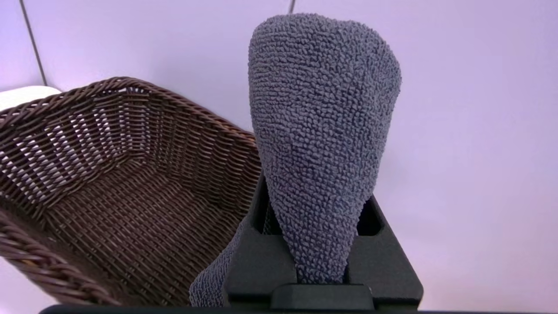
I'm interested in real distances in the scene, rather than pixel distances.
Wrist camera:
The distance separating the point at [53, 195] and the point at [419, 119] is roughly 36 cm.
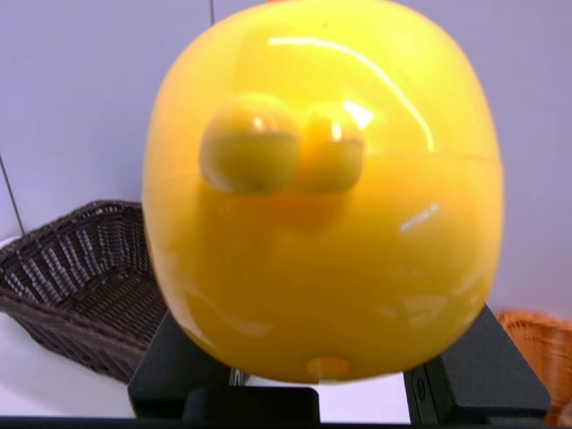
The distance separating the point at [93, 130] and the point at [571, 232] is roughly 53 cm.
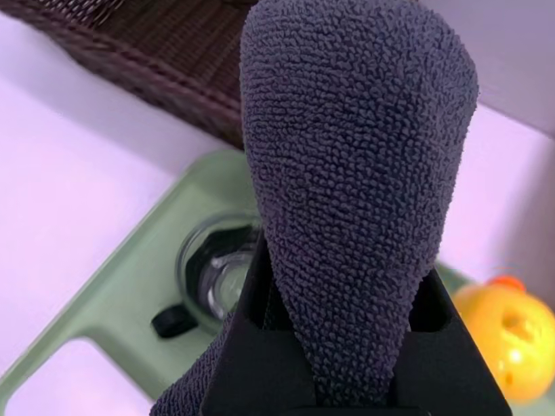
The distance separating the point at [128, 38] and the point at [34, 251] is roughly 21 cm.
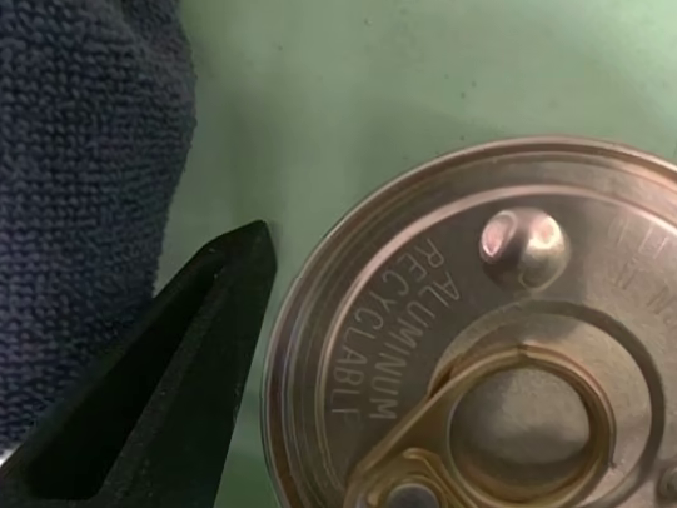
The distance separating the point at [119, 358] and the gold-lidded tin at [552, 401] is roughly 5 cm.
